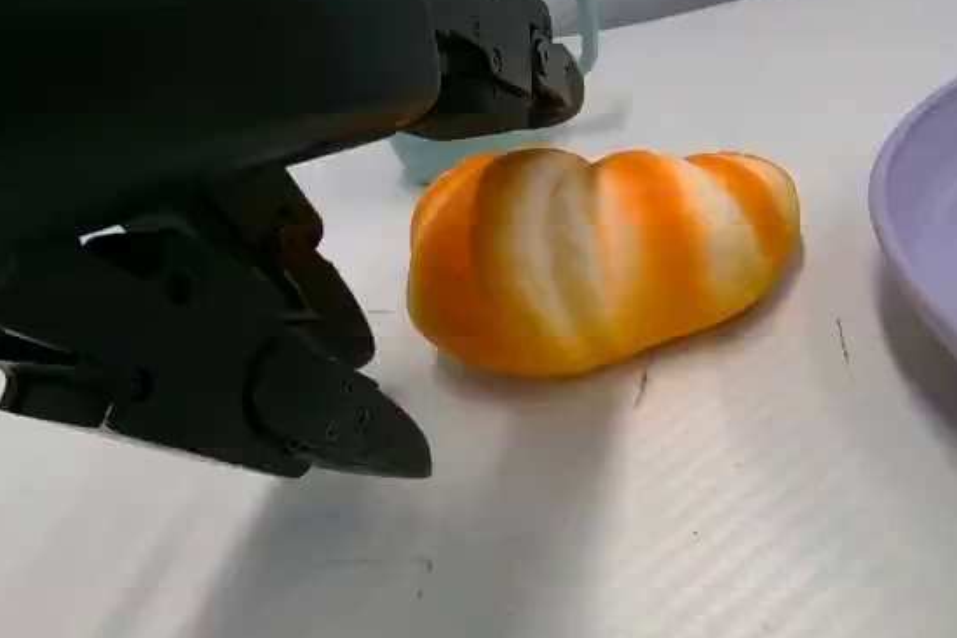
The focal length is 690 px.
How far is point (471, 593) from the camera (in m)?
0.14
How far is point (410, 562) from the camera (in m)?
0.14
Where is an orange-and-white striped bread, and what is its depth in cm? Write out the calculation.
Location: (560, 264)
Edges: (412, 259), (782, 267)
Apparent size = √((782 - 412)² + (267 - 259)²) = 370 px
True size ≈ 9.1 cm
Depth = focal length · true size / apparent size = 690 · 9.1 / 370 = 17.0 cm
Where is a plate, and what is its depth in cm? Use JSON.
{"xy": [931, 197], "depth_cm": 16.8}
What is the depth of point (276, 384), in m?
0.11
